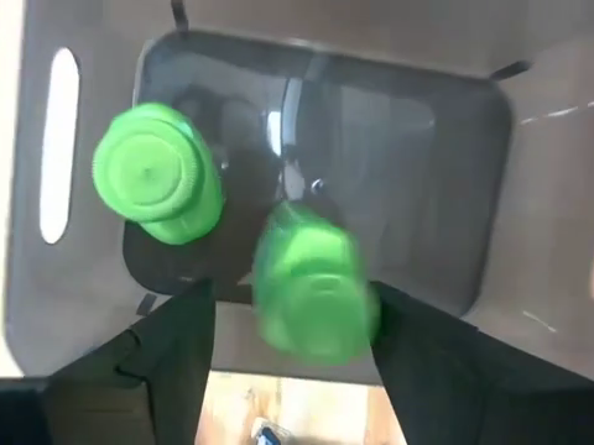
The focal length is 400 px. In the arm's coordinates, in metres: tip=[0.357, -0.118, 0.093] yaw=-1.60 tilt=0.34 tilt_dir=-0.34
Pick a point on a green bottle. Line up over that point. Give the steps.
Green bottle: at (316, 303)
Where the gripper would land: (291, 296)
Gap right in the image ≈ 0.002 m
Gap up in the image ≈ 0.002 m
Image right, in the arm's axes = (cos(yaw), sin(yaw)) = (cos(-1.60), sin(-1.60)) = (-0.029, -1.000)
Image up, in the arm's axes = (-sin(yaw), cos(yaw)) = (1.000, -0.029)
Move = gap right * image right + gap up * image up = 0.002 * (-0.029, -1.000) + 0.002 * (1.000, -0.029) = (0.002, -0.002) m
New position = tip + move = (0.357, -0.118) + (0.002, -0.002) = (0.359, -0.120) m
Distance to move = sqrt(0.002^2 + (-0.002)^2) = 0.003 m
Lined up before the move (within 0.02 m)? 0.003 < 0.02, so yes
